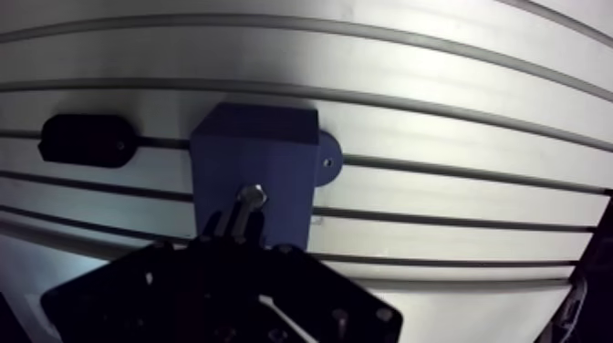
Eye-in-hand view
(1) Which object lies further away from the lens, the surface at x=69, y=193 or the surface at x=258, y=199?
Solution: surface at x=69, y=193
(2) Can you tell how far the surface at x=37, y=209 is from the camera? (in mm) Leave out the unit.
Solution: 309
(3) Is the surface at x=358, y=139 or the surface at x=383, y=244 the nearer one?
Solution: surface at x=358, y=139
